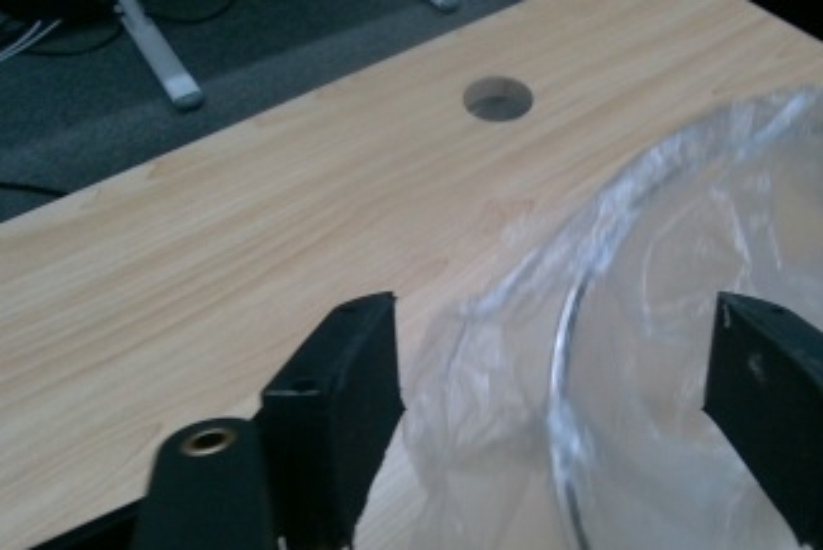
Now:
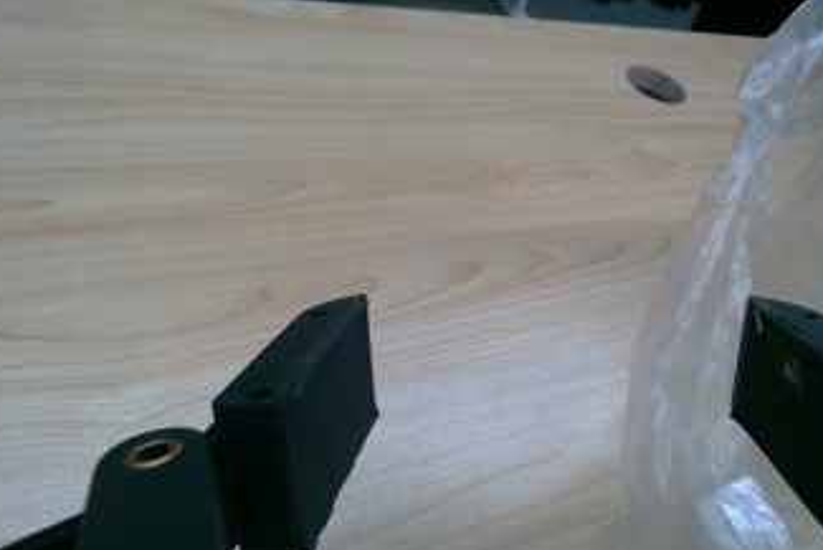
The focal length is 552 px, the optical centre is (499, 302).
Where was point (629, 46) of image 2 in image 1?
[461, 59]
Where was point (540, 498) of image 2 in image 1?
out of view
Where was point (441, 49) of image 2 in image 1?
[260, 171]
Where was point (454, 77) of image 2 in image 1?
[281, 203]
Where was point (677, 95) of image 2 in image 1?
[524, 100]
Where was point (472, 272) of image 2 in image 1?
hidden
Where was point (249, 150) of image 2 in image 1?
[96, 410]
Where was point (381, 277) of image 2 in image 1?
hidden
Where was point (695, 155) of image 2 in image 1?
[554, 178]
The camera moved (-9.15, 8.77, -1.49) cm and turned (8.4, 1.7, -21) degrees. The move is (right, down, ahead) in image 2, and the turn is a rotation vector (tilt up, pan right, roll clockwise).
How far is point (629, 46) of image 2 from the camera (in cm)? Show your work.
Match in image 1: (461, 59)
Lens distortion: small
Without the rotation = (461, 59) rotated by (-8.4, -1.7, 21) degrees = (518, 148)
Disparity in x = 518 - 629 = -111 px
Pixels from centre = 518 - 499 = 19 px
Depth = (focal length · move right - pixels from centre · move ahead) / disparity = (552 · (-9.15) - 19 · (-1.49)) / (-111) = (-5050.8 - (-28.31)) / (-111) = -5022.49 / (-111) = 45.2 cm
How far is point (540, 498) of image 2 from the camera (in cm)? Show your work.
Match in image 1: out of view, so can't triangulate
Depth ≈ 19.9 cm
